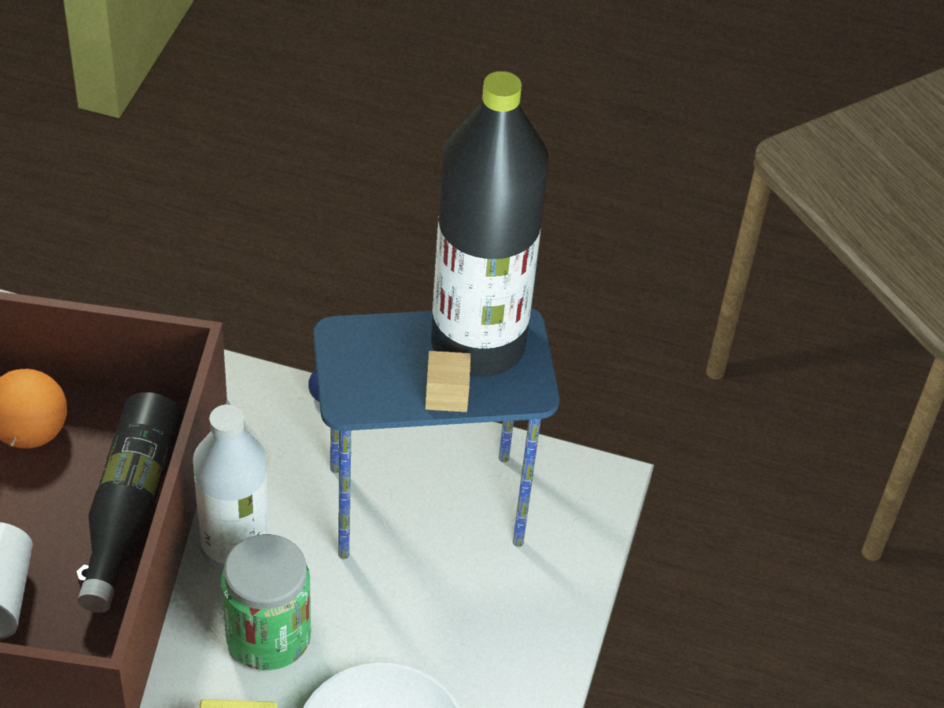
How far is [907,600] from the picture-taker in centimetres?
260.0

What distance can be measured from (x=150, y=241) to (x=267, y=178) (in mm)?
232

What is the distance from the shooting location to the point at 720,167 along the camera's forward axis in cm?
315.0

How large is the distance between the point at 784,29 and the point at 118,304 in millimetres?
1339

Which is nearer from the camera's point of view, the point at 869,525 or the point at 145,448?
the point at 145,448

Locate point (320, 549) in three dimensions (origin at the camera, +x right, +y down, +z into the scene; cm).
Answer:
(-14.8, 19.1, 181.5)

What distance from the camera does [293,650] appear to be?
1.709 metres

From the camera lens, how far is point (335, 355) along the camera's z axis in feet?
5.547

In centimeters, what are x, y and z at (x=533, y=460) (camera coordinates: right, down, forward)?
(5.7, 9.9, 172.6)

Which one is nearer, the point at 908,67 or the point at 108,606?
the point at 108,606

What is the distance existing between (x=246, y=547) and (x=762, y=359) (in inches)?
54.27

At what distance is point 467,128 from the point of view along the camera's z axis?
1.505 metres

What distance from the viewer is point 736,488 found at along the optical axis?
8.889 feet

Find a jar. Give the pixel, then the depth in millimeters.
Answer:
(267, 602), 1637 millimeters

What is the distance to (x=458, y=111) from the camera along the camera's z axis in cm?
320.3

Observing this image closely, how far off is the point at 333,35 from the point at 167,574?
1.755m

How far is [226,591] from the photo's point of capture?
5.446 feet

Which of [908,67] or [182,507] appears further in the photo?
[908,67]
